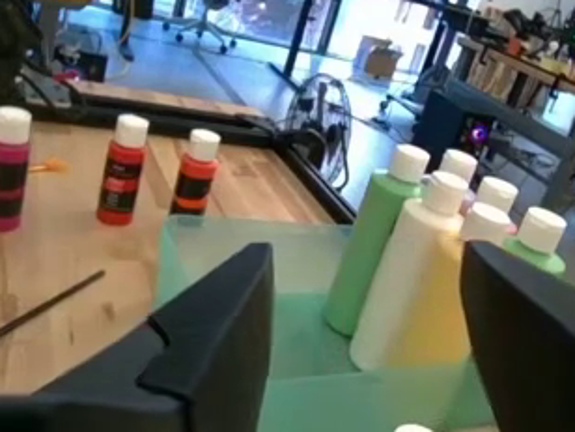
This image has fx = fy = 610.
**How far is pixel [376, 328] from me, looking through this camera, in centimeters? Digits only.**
45.9

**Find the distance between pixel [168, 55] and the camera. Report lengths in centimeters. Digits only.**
427.1

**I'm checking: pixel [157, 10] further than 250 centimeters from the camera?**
Yes.

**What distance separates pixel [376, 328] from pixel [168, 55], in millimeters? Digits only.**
4103

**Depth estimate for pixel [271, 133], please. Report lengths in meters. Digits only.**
0.863

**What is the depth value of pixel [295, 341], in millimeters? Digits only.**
492

